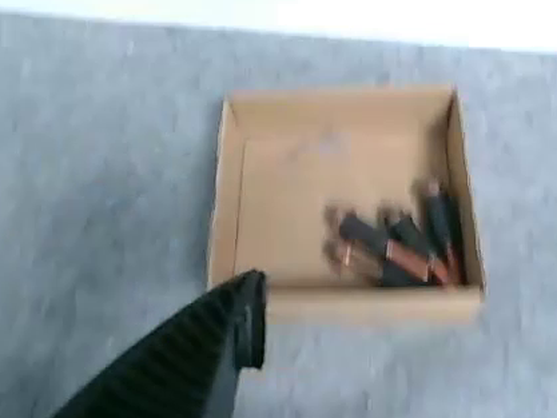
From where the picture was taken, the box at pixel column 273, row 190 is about 420 mm away.
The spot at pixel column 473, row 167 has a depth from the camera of 407 mm.
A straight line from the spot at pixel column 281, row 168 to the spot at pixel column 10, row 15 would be 299 mm long.
